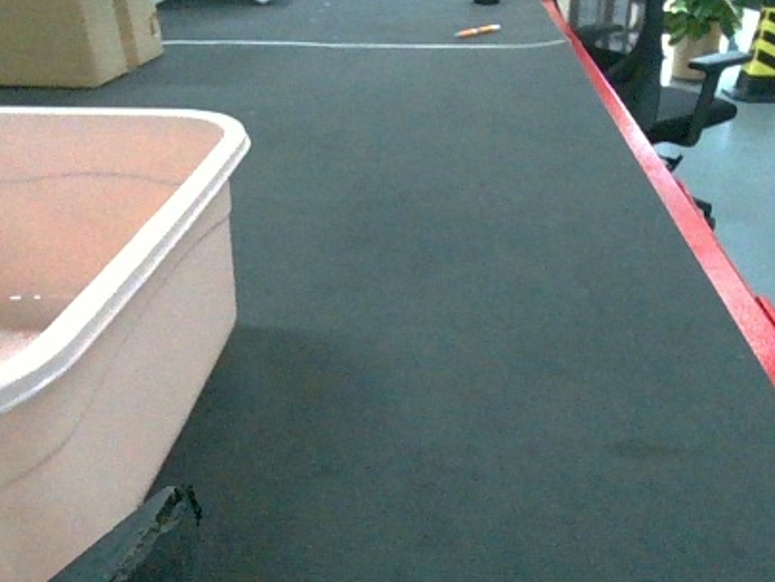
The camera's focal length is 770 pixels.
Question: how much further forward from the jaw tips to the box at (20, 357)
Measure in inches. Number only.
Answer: 5.3

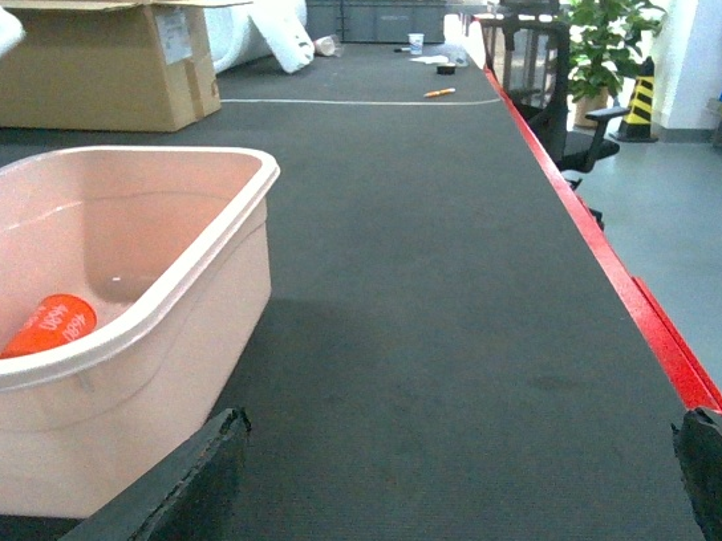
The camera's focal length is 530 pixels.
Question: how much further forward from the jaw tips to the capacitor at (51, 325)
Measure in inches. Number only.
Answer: 11.0

